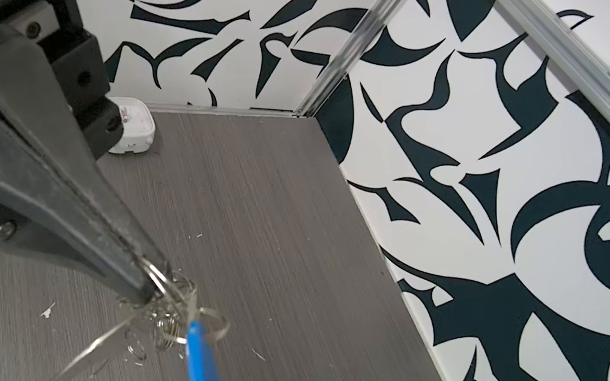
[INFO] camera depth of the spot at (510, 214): 71.5 cm
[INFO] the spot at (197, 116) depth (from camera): 75.8 cm
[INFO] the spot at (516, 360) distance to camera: 71.3 cm
